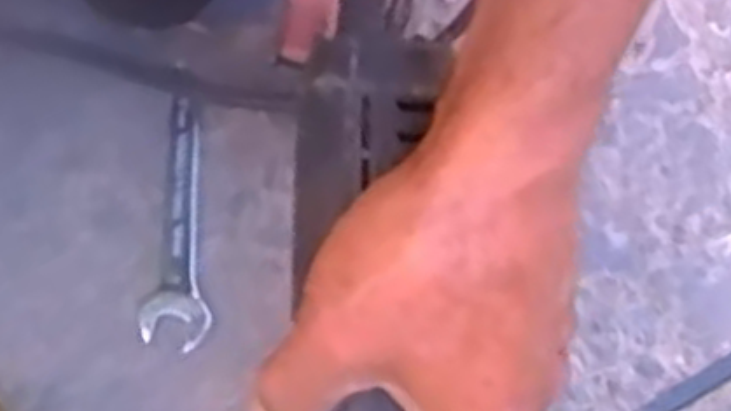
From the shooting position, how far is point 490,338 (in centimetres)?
34.7

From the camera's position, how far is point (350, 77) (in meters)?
0.385

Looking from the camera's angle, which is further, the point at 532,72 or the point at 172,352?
the point at 172,352

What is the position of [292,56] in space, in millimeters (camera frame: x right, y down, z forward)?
(-30, -62, 507)

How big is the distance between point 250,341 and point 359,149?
15.4 centimetres

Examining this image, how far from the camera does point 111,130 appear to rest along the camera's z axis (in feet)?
1.700

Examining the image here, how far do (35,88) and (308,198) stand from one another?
18.2 centimetres

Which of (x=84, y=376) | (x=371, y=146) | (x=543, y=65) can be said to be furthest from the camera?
(x=84, y=376)

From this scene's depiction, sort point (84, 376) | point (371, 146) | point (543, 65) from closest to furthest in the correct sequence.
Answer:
1. point (543, 65)
2. point (371, 146)
3. point (84, 376)

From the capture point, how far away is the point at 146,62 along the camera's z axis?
0.524m

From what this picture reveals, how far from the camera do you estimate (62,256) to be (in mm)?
506

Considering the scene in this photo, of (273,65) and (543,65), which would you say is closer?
(543,65)

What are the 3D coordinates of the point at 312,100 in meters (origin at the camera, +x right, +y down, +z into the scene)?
(-0.017, -0.034, 0.394)

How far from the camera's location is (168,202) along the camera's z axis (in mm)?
508

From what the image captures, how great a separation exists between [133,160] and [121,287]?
55 millimetres

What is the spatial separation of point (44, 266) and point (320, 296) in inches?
7.66

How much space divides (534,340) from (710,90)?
22.7 centimetres

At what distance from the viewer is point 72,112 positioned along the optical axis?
0.521 m

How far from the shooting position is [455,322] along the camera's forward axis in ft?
1.126

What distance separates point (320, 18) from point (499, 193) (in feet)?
0.633

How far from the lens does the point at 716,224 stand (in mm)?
521

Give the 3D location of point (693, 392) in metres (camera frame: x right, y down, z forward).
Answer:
(0.136, 0.077, 0.504)

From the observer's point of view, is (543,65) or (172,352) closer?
(543,65)
